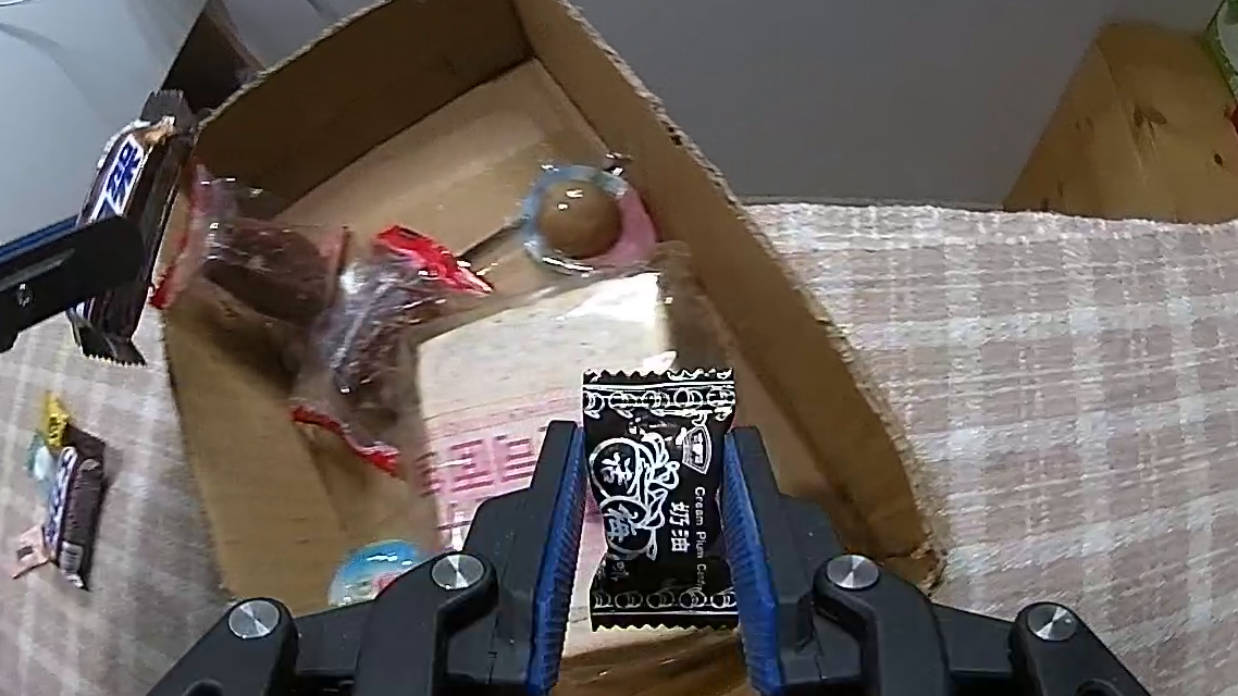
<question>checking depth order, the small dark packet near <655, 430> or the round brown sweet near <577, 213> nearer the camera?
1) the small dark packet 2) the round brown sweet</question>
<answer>1)</answer>
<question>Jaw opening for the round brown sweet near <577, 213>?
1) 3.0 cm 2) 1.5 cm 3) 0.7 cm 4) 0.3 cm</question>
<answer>1)</answer>
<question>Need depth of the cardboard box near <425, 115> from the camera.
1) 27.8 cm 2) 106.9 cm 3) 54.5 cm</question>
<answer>1)</answer>
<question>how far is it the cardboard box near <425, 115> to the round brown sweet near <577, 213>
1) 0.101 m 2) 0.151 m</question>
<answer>1)</answer>
